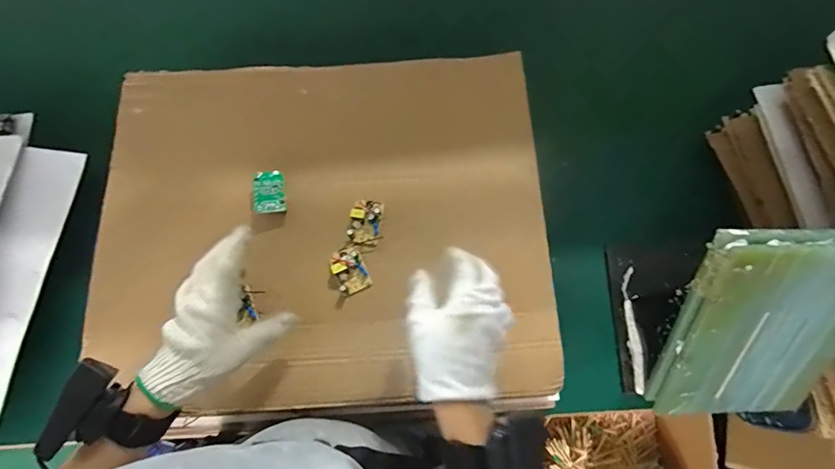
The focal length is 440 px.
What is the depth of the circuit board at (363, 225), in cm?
49.7
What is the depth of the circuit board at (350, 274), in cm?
48.2
